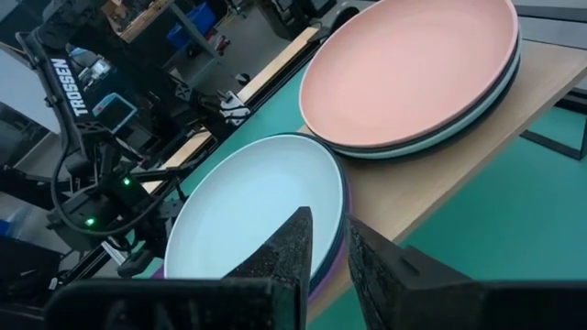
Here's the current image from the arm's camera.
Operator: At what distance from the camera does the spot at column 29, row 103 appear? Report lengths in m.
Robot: The spot at column 29, row 103 appears at a camera distance of 3.650 m.
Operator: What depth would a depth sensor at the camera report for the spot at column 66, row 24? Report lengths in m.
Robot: The distance between the lens and the spot at column 66, row 24 is 0.469 m.
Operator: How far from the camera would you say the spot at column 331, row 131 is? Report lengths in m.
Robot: From where the picture was taken, the spot at column 331, row 131 is about 0.267 m away.
